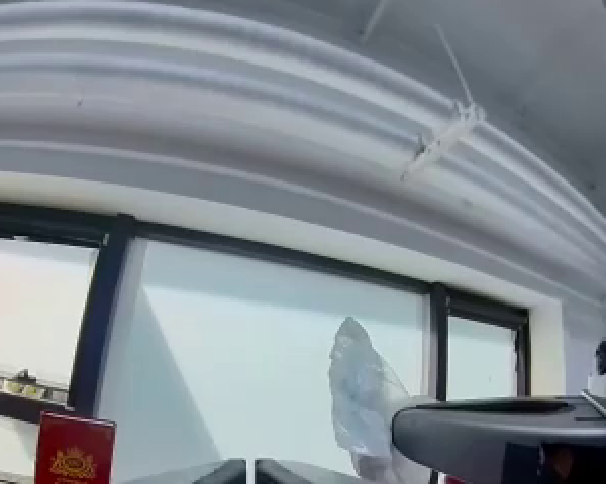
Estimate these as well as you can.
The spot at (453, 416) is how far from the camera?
13 cm
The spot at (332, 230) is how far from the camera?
126 cm
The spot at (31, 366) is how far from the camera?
99 cm
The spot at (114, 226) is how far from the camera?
119 cm
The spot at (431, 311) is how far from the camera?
164 cm
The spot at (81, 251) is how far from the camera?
123 cm
